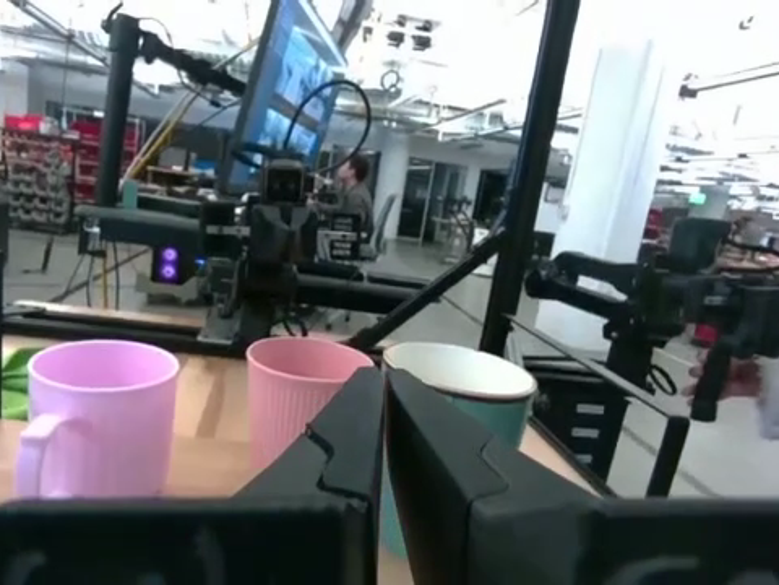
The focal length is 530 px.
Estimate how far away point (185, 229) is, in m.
1.638
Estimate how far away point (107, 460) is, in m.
0.317
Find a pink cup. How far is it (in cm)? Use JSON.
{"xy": [94, 452], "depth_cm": 31.1}
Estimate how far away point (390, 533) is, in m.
0.326
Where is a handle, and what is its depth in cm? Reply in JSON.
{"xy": [47, 423], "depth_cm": 29.7}
